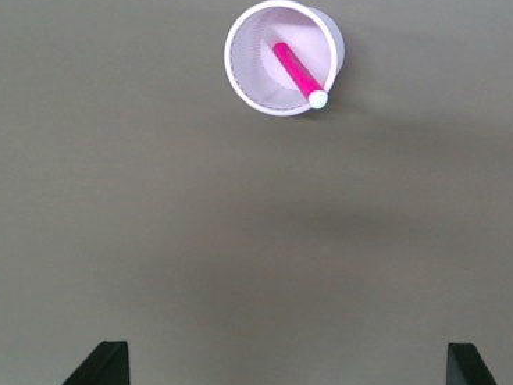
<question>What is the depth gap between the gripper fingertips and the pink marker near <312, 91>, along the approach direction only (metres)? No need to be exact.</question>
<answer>0.26 m</answer>
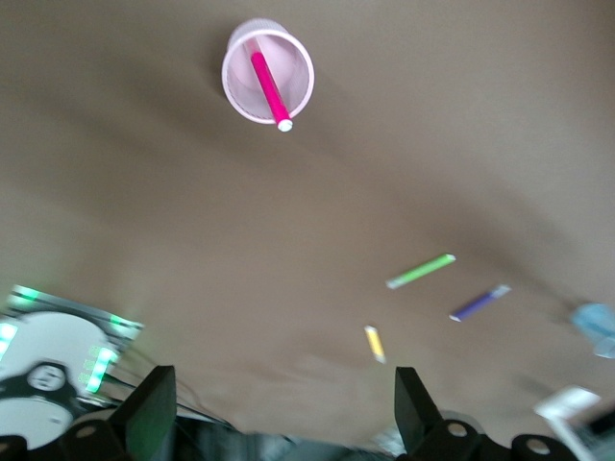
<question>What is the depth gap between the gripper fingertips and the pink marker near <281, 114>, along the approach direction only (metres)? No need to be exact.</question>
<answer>0.23 m</answer>
